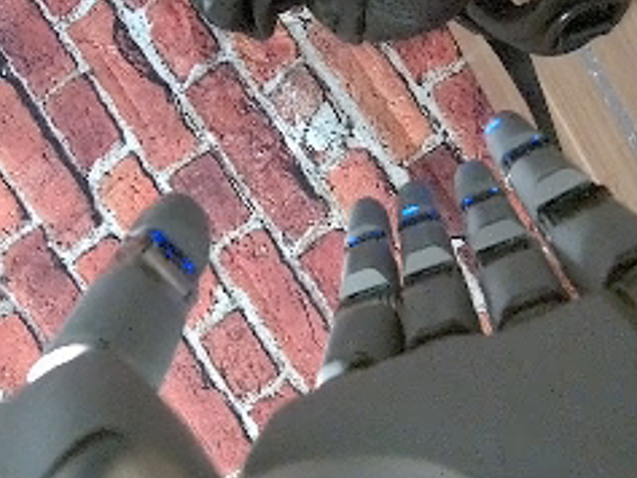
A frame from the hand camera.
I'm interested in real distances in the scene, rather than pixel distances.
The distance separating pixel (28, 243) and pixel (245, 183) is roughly 24.9 cm.
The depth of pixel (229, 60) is 63.6 cm.
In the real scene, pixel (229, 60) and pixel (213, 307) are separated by 24.6 cm, point to point.
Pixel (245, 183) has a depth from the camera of 64.5 cm.
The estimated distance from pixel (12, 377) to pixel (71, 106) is 28.1 cm.
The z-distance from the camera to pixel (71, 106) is 66.1 cm.
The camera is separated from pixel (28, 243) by 67.7 cm.
